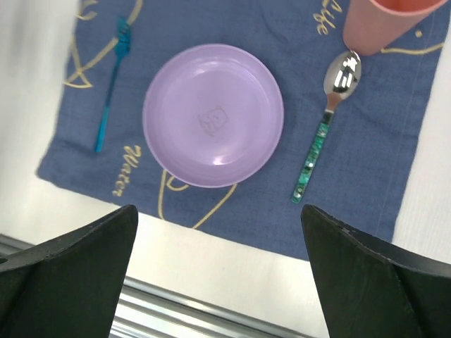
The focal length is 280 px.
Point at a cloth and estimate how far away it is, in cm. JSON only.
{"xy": [359, 177], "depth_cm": 37.5}
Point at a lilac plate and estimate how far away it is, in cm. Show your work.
Pixel: (213, 109)
Edges: (213, 44), (213, 186)
Span in the image = 186 - 44 = 142 px
Physical span ~ 19.9 cm
Depth = focal length * physical span / span in the image = 280 * 19.9 / 142 = 39.2 cm
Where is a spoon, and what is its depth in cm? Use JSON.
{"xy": [343, 73], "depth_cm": 35.3}
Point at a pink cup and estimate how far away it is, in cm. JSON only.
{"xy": [376, 22], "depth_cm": 28.4}
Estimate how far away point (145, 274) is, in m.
0.438
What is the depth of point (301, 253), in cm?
38.9
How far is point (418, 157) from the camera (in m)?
0.364
